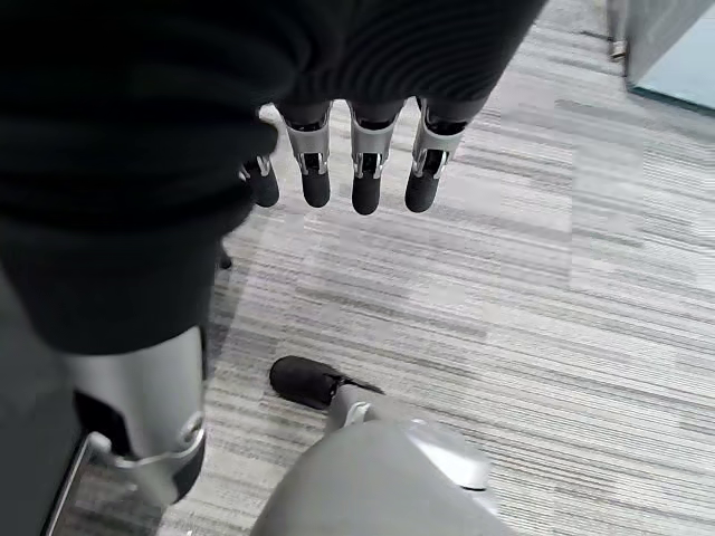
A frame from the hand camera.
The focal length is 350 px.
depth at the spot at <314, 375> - 20.1 in
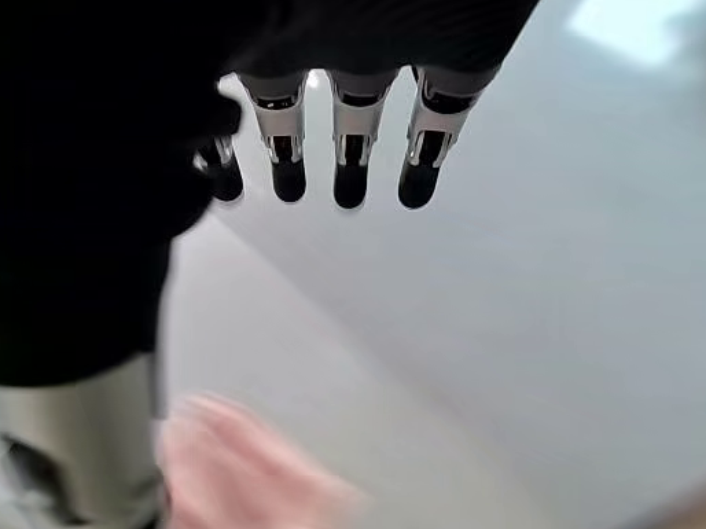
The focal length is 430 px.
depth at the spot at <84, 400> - 2.3 in
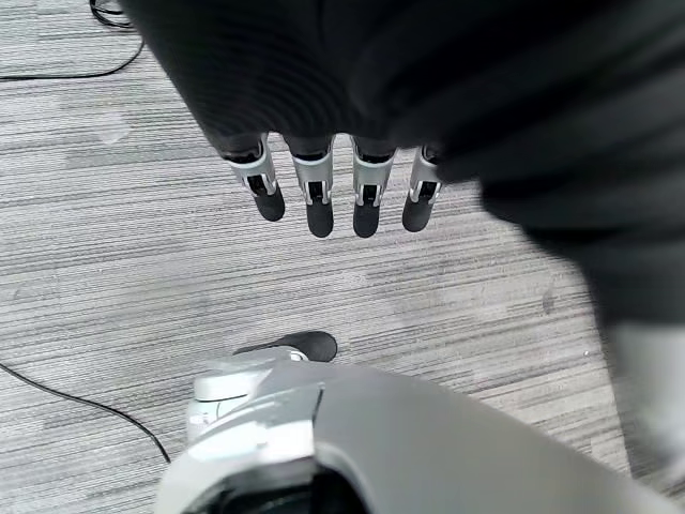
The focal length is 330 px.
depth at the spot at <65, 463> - 20.7 in
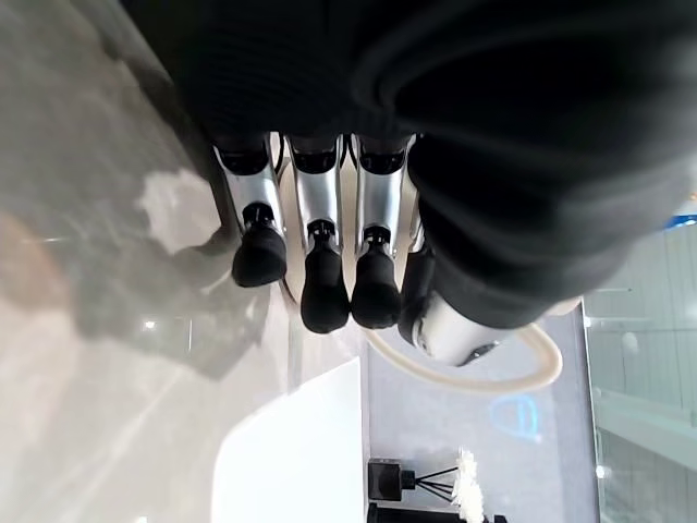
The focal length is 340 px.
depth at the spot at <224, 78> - 2.3 in
